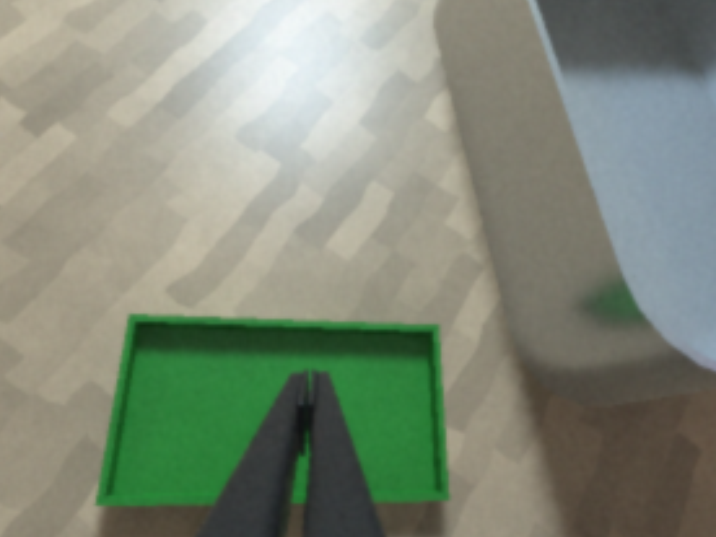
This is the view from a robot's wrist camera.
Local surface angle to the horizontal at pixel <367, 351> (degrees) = 0
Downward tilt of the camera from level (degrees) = 69
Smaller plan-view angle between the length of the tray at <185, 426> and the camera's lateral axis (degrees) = 0
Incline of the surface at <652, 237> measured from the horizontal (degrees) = 0
